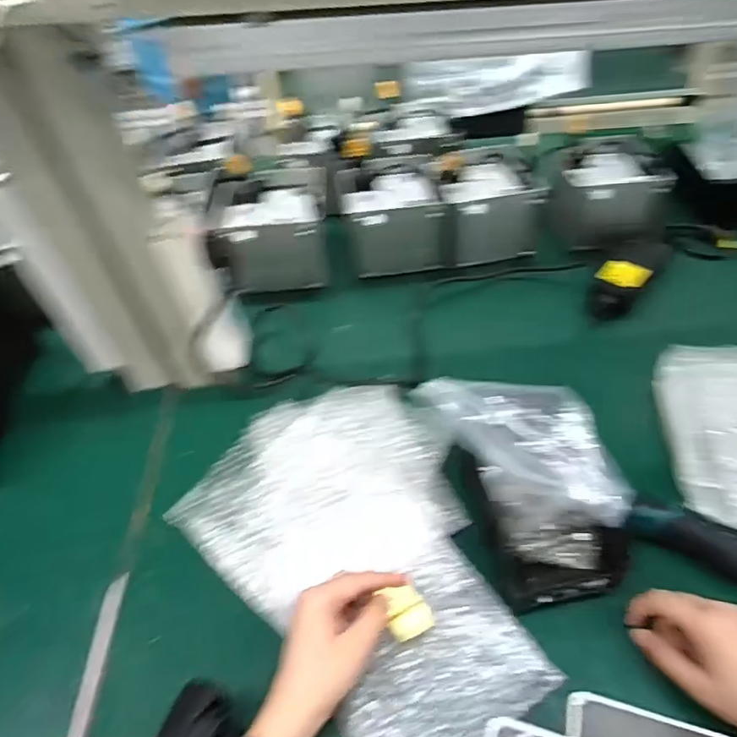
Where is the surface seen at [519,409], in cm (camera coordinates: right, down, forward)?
(11.5, 3.1, 39.1)

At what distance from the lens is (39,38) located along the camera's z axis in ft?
1.328

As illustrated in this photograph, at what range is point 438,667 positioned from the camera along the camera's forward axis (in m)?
0.406

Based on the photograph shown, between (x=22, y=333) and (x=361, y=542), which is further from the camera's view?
(x=22, y=333)

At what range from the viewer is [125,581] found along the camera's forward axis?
0.491m

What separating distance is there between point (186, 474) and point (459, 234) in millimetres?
465

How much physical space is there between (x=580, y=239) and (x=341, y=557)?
23.92 inches

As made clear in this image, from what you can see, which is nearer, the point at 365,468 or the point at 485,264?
the point at 365,468

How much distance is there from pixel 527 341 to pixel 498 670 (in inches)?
16.24

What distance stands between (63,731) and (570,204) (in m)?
0.836

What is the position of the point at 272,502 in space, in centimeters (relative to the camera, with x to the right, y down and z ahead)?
(-8.6, 12.5, 50.8)

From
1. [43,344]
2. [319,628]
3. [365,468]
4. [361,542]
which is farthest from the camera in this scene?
[43,344]

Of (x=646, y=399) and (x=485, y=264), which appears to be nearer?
(x=646, y=399)

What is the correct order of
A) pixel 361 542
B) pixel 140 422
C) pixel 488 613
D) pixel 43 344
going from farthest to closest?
pixel 43 344, pixel 140 422, pixel 361 542, pixel 488 613

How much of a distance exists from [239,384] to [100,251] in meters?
0.196

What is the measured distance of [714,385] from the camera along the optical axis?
552mm

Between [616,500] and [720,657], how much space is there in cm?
13.8

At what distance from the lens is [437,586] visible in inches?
17.12

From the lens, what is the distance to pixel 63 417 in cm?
62.5

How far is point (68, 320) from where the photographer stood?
0.576m

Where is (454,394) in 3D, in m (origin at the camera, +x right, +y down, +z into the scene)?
(0.068, 0.020, 0.407)

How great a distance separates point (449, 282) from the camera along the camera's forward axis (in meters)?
0.740

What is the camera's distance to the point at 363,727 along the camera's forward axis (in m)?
0.376
